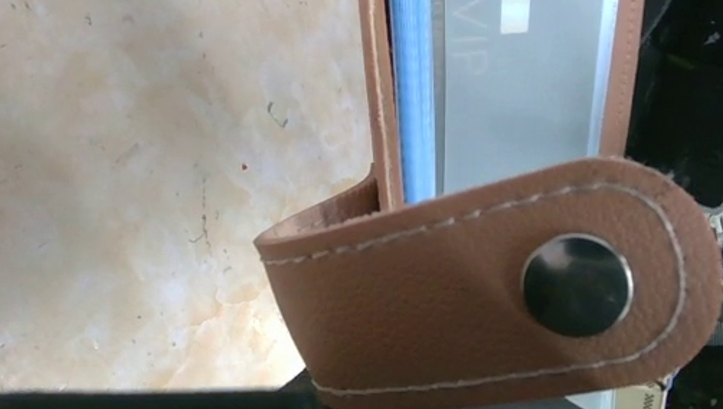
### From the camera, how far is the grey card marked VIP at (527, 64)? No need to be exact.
0.16 meters

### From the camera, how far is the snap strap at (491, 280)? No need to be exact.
0.06 meters

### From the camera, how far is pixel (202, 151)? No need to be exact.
0.27 meters

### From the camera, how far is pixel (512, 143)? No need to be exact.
0.16 meters

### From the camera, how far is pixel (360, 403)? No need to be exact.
0.07 meters

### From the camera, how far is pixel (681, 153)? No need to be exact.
0.19 meters

